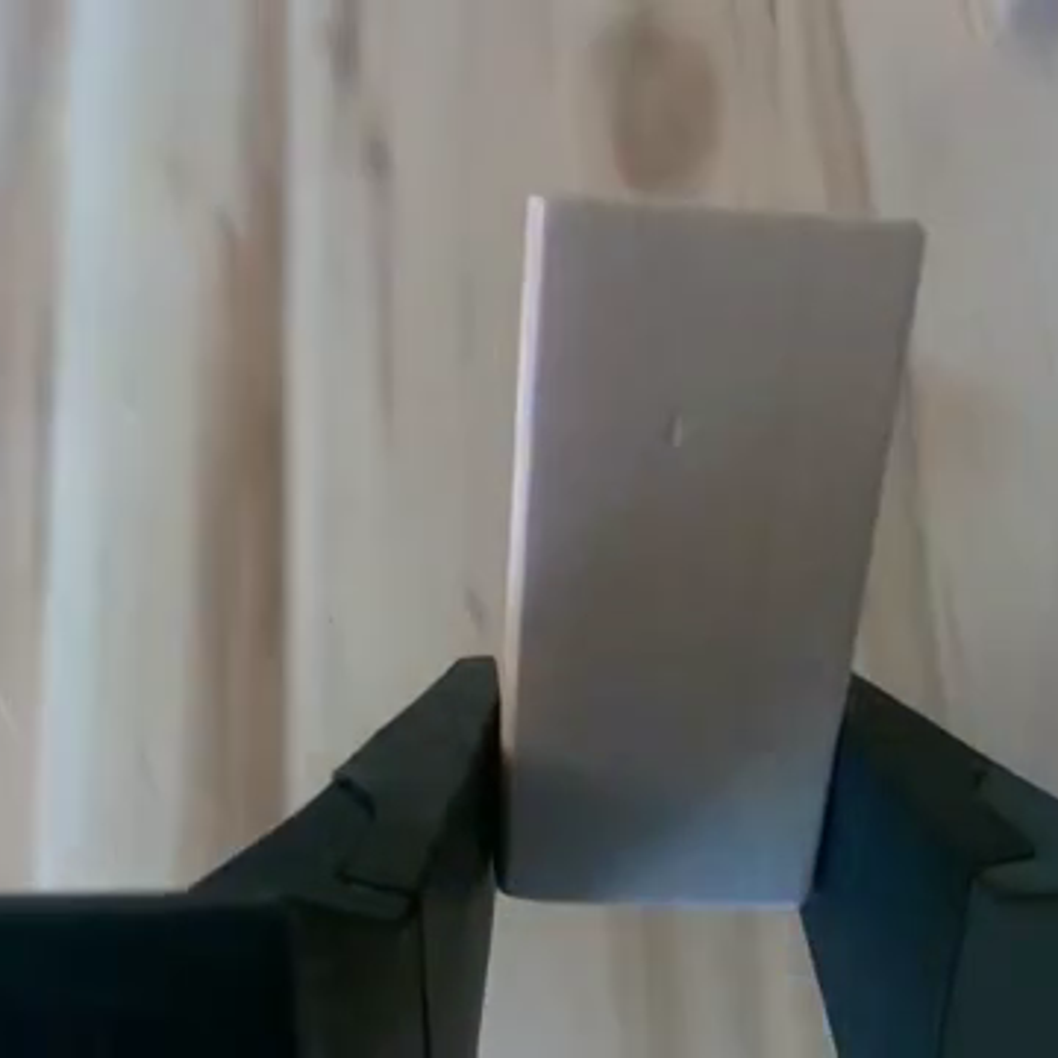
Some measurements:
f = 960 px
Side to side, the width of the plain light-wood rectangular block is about 28 mm.
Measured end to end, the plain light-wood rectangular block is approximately 59 mm.
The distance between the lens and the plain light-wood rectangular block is 71 mm.
